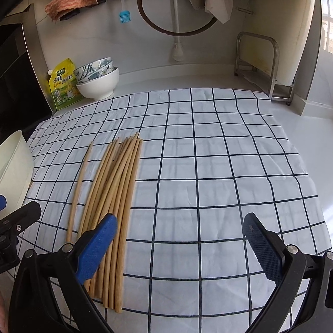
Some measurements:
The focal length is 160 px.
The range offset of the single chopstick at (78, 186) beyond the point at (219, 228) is 5.7 cm.
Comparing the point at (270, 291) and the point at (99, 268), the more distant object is the point at (99, 268).
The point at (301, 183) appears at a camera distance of 15.4 cm.
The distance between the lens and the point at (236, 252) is 12.5 cm.
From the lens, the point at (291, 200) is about 14.4 cm away.
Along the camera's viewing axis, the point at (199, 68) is 43.3 cm out.
